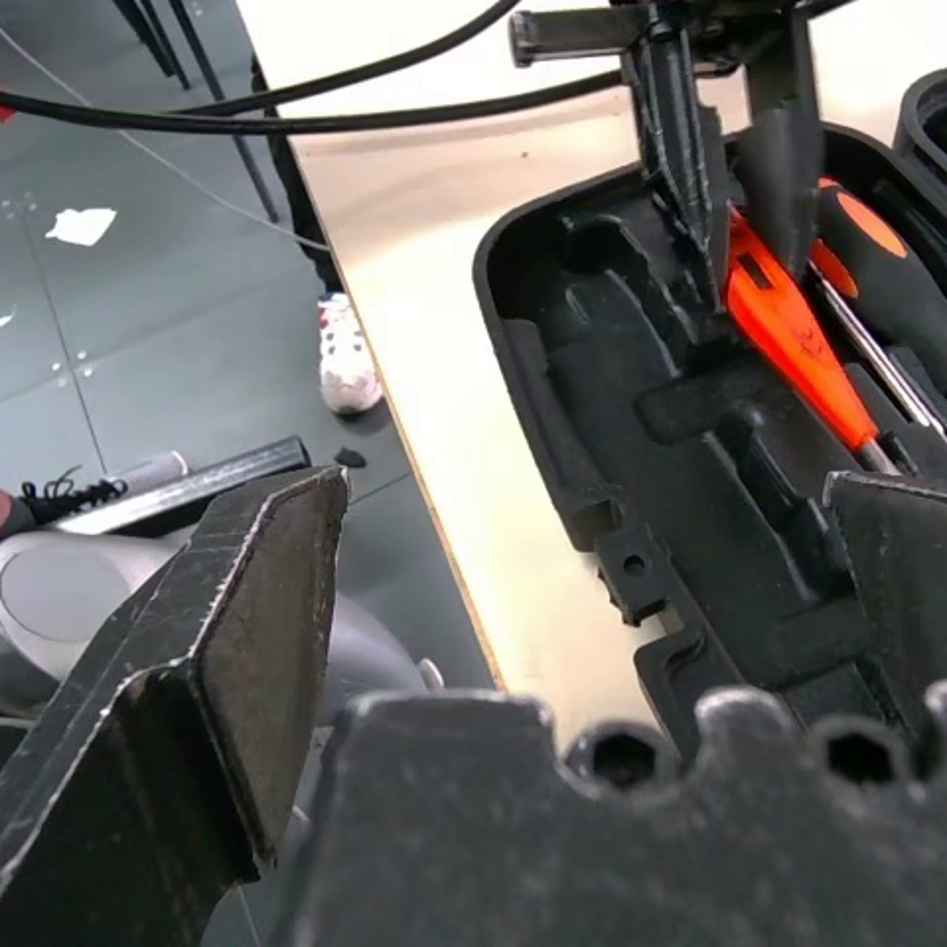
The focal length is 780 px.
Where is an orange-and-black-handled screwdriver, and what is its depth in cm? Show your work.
Location: (768, 304)
Edges: (778, 370), (823, 337)
Size in pixels = √((823 - 778)² + (370 - 337)²) = 56 px
True size ≈ 1.4 cm
Distance from the camera = focal length · true size / size in pixels = 780 · 1.4 / 56 = 19.5 cm
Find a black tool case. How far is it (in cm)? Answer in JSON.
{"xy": [825, 582], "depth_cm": 18.8}
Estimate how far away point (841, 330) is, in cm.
22.1
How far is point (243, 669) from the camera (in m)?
0.07
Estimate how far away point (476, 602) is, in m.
0.20
